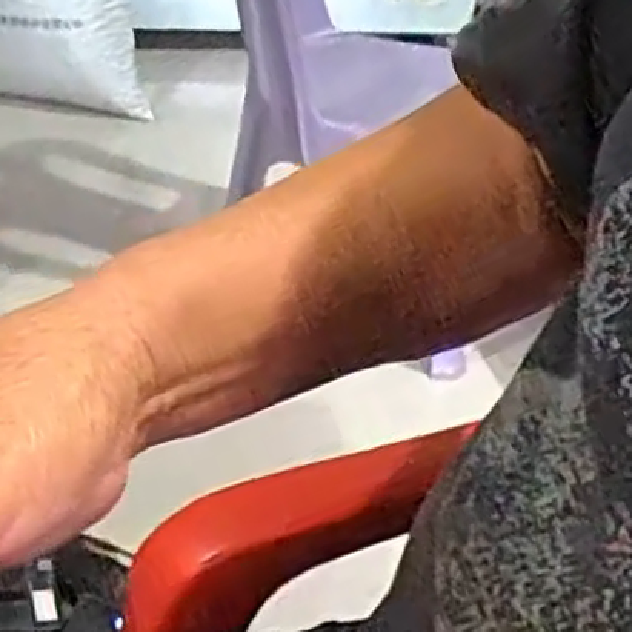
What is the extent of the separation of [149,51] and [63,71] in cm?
26.8

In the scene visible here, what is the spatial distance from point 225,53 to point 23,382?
74.68 inches

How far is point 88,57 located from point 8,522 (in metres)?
1.596

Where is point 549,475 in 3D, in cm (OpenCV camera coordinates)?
(5.0, 3.4, 22.2)

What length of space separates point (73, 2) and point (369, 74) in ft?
1.936

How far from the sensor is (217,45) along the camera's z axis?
79.52 inches

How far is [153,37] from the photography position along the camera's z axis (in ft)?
6.218

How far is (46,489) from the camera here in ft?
0.670

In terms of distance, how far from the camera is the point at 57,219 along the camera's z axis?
57.41 inches

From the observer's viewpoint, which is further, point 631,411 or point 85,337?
point 85,337

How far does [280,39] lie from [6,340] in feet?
3.507

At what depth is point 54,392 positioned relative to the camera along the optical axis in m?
0.214

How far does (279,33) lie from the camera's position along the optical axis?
122.4 cm

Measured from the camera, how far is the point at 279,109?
1274 mm

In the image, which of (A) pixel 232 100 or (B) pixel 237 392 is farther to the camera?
(A) pixel 232 100

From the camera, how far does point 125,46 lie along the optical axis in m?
1.718

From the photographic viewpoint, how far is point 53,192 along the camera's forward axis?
1505 mm

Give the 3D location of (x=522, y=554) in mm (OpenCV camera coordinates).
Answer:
(41, 47, 207)

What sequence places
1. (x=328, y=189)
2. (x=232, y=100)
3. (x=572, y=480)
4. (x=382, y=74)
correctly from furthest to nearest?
(x=232, y=100) > (x=382, y=74) > (x=328, y=189) > (x=572, y=480)

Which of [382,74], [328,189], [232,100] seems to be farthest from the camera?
[232,100]

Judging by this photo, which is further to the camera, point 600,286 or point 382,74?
point 382,74

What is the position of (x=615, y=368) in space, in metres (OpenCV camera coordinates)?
(0.057, 0.010, 0.196)

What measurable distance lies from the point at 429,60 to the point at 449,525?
1.304 m
